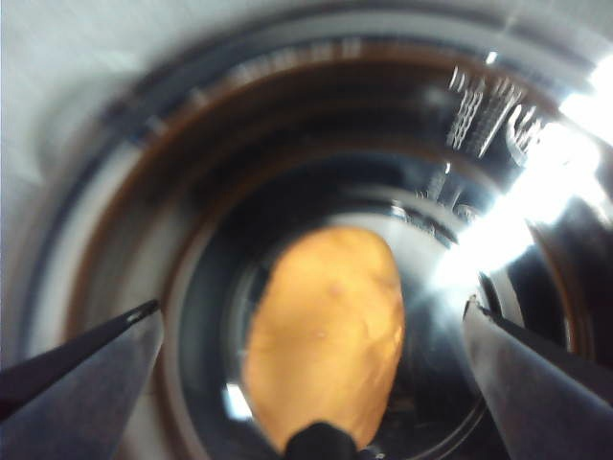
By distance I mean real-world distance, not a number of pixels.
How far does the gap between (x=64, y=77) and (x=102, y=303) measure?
0.826 ft

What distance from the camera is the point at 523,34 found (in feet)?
0.521

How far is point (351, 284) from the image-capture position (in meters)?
0.154

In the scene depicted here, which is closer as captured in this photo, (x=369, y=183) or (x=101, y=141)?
(x=101, y=141)

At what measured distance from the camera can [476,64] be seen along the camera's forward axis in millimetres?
167

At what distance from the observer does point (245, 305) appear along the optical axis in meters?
0.227

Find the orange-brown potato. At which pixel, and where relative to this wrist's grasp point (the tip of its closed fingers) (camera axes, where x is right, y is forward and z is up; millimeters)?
[326, 327], offset (4, 15, -8)

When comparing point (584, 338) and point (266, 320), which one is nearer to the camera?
point (266, 320)

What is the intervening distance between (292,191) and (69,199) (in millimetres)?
105

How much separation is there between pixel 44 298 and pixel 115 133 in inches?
2.51

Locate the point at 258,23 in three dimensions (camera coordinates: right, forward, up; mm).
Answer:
(-22, 168, 79)

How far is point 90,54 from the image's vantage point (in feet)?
1.110

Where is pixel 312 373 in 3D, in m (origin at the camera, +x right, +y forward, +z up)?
(-0.001, 0.145, -0.049)

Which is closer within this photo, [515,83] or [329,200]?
[515,83]

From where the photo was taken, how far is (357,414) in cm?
14.6

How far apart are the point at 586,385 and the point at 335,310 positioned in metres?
0.080

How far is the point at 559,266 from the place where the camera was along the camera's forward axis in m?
0.189

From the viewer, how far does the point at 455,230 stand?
0.233 m
